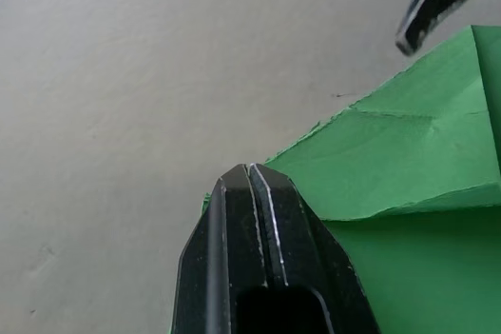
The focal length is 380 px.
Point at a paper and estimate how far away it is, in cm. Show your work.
Location: (411, 148)
Opposite edges: (275, 156), (487, 115)
Apparent span = sqrt((487 - 275)^2 + (156 - 115)^2) = 216 px
Actual span: about 5.6 cm
Distance from the camera = focal length * actual span / apparent span = 380 * 5.6 / 216 = 9.9 cm
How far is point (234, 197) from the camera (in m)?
0.074
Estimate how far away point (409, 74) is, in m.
0.114
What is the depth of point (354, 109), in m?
0.112
